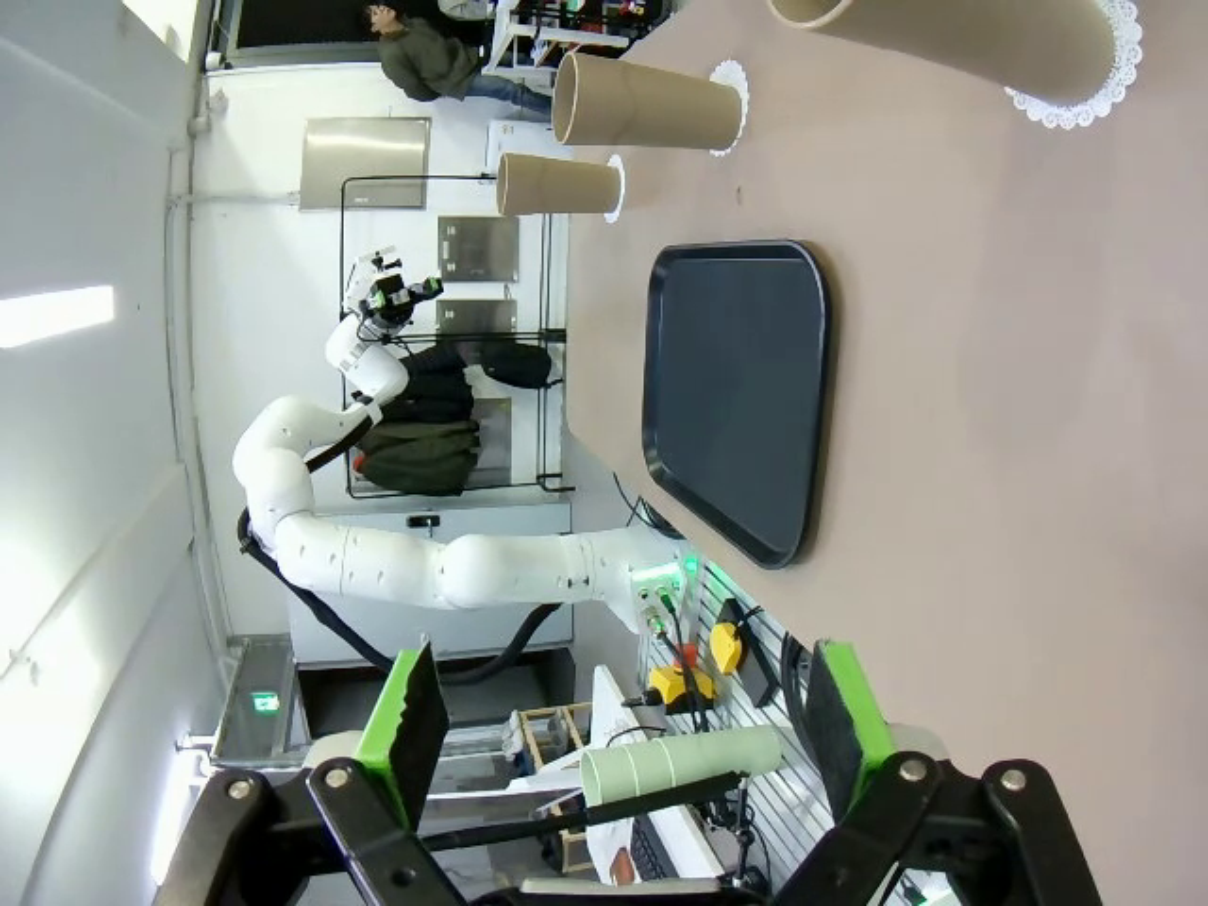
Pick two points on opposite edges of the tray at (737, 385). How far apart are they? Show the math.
Physical size ≈ 26.5 cm
Opposite edges: (728, 538), (743, 242)
Size in pixels = √((743 - 728)² + (538 - 242)²) = 296 px
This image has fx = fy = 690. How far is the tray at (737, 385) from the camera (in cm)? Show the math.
Distance = focal length · physical size / size in pixels = 690 · 26.5 / 296 = 61.8 cm
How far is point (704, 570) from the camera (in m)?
1.022
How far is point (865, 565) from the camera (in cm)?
44.5
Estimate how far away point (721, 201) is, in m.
0.606
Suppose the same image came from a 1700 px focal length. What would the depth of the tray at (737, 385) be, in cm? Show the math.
Distance = focal length · physical size / size in pixels = 1700 · 26.5 / 296 = 152.2 cm
